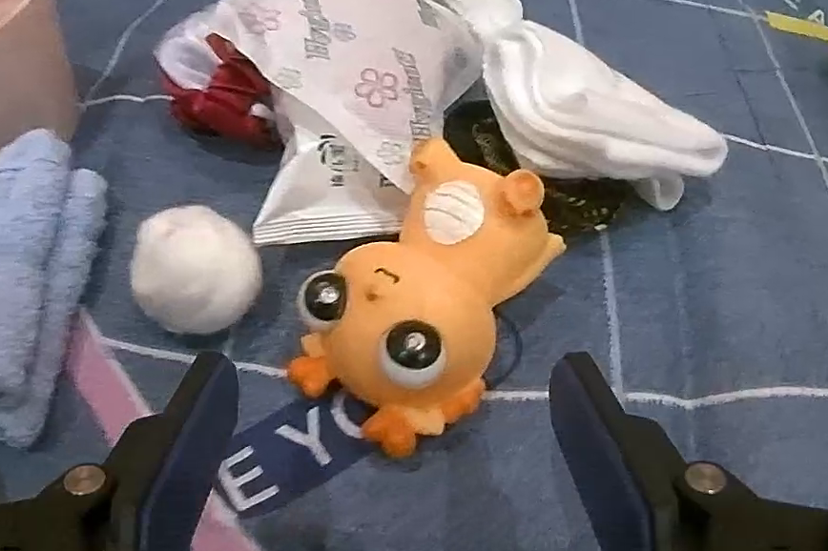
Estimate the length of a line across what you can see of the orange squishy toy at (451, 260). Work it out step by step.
Physical size ≈ 7.6 cm
Edges: (353, 396), (518, 169)
Apparent size = sqrt((518 - 353)^2 + (396 - 169)^2) = 281 px
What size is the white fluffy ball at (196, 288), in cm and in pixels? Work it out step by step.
Physical size ≈ 4.1 cm
Edges: (196, 205), (196, 336)
Apparent size = 336 - 205 = 131 px
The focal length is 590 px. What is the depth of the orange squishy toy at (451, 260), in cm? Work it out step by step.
Distance = focal length * physical size / apparent size = 590 * 7.6 / 281 = 16.0 cm
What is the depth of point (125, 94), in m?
0.273
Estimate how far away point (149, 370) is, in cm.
17.9
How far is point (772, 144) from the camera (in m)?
0.238
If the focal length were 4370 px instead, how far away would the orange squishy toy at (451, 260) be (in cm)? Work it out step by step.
Distance = focal length * physical size / apparent size = 4370 * 7.6 / 281 = 118.2 cm
